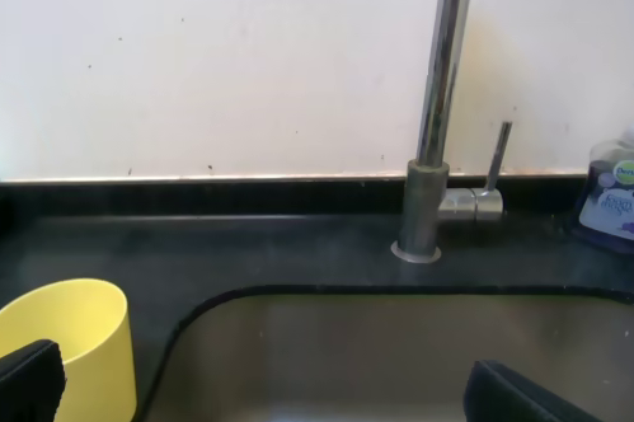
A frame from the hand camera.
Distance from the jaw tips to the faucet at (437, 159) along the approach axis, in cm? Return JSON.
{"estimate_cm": 29.0}
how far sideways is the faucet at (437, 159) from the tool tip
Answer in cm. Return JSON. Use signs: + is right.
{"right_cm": 15.1}
